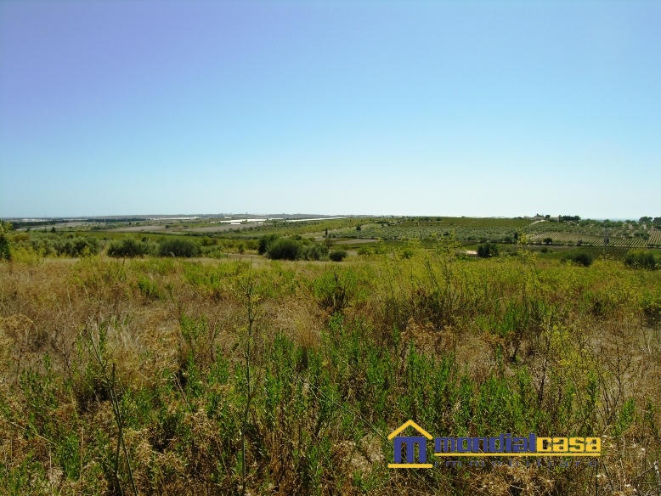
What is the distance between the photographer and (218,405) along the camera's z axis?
220 centimetres

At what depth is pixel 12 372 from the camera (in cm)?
312

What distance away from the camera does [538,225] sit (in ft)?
230

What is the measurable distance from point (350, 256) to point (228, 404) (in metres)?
31.6

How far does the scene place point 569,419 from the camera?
2.19 meters

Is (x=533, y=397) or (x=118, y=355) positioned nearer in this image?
(x=533, y=397)

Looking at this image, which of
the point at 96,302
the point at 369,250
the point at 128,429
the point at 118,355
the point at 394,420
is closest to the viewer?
the point at 128,429

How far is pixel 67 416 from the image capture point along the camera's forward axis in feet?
7.98

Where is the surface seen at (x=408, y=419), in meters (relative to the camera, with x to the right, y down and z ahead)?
(0.52, 1.14, 2.33)

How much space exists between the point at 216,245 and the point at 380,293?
38992 millimetres

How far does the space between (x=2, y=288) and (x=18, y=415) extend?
483 cm

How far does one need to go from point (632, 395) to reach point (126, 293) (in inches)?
272

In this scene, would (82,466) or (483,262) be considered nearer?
(82,466)

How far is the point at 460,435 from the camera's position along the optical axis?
2.06 m

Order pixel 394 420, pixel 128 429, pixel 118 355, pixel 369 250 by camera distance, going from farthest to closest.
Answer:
pixel 369 250 → pixel 118 355 → pixel 394 420 → pixel 128 429

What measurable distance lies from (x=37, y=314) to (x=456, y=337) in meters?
5.44

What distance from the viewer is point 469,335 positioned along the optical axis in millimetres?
4426

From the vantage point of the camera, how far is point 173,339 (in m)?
2.60

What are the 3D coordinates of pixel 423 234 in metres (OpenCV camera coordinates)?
(1.61, -0.23, 6.09)

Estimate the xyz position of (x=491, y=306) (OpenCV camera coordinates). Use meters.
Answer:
(2.57, 0.93, 5.60)

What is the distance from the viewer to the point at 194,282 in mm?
7094

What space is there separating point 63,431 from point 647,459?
364 centimetres

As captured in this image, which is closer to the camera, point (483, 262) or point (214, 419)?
point (214, 419)
